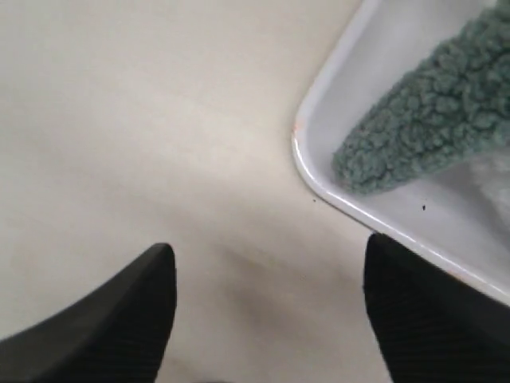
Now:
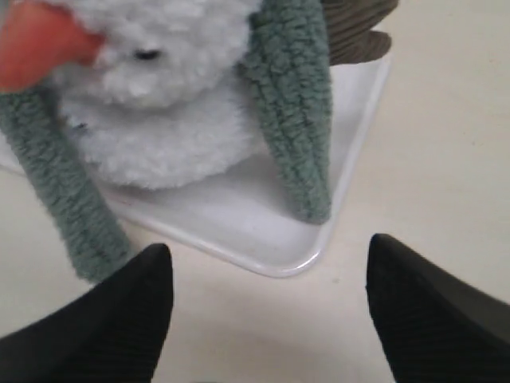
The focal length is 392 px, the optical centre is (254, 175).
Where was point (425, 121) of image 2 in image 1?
out of view
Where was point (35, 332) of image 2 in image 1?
on the gripper
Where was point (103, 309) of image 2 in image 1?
on the gripper
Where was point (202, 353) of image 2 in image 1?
out of view
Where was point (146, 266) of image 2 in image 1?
on the gripper
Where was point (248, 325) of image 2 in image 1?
out of view
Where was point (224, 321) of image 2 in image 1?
out of view
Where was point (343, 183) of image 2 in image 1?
out of view
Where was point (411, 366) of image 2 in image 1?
on the gripper
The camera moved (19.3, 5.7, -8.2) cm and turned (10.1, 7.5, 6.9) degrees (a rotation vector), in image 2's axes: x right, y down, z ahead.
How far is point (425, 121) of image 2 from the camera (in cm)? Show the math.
In image 1: out of view, so can't triangulate
Depth ~ 29.3 cm
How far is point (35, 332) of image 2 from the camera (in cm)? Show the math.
In image 1: it moves with the camera, so can't triangulate
Depth ~ 7.0 cm
